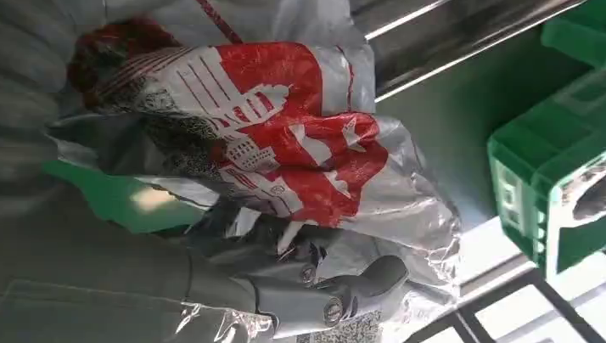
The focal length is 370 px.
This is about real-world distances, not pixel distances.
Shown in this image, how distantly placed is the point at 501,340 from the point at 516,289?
1.305ft

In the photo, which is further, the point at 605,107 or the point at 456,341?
the point at 456,341

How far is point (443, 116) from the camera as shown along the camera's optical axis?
46.1cm

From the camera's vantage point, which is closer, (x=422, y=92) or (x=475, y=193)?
(x=422, y=92)

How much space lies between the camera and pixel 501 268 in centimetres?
261.2

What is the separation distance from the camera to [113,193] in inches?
17.10

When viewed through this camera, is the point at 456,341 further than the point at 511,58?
Yes

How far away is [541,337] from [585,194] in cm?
265.9

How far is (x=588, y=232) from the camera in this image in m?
0.59

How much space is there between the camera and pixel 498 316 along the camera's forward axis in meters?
2.72

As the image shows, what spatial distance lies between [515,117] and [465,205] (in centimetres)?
16.8

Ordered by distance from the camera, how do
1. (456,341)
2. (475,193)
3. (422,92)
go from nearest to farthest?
1. (422,92)
2. (475,193)
3. (456,341)

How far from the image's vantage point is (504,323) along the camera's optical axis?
2.68 m

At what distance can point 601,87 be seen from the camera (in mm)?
457

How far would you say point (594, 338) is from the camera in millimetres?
2423

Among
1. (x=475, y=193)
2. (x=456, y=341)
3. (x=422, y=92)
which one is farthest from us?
(x=456, y=341)

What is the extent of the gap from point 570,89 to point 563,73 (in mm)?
24

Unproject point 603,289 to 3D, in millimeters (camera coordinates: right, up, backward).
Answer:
(2218, -874, -2629)

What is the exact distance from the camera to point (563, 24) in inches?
15.73

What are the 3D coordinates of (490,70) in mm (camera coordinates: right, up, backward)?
(226, 121, -438)

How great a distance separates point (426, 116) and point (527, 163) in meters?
0.14

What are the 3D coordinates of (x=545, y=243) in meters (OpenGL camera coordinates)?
(0.348, -0.103, -0.516)

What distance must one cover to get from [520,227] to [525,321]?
2.67m
